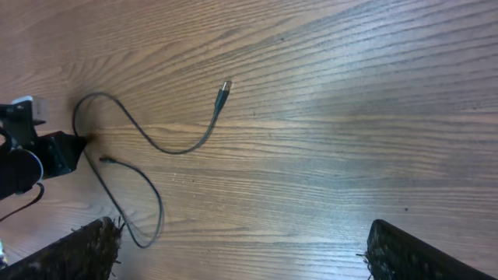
**Question:** What advance is still needed to bring the fingertips level with the small plug at column 223, row 92?
**Answer:** 27.4 centimeters

**Question:** Should the end effector go left or right so it's aligned with the small plug at column 223, row 92?
**Answer:** left

